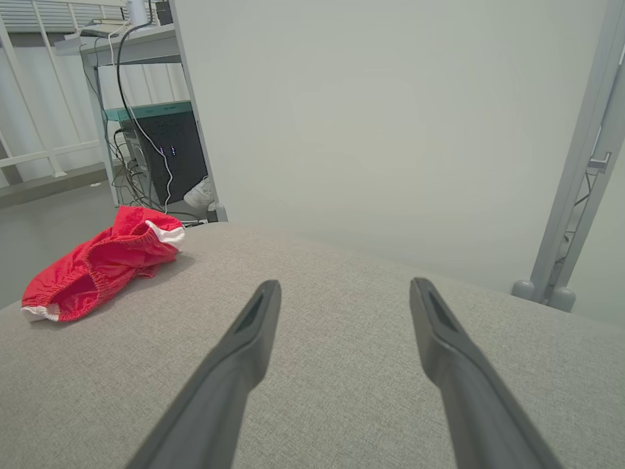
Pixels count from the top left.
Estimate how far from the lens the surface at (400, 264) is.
48.6 centimeters

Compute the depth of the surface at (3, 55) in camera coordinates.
205.0 centimeters

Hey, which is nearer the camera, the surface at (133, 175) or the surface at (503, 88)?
the surface at (503, 88)

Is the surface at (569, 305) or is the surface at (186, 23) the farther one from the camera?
the surface at (186, 23)

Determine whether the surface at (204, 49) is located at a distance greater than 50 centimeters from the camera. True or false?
true

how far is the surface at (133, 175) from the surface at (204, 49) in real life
126.2 centimeters

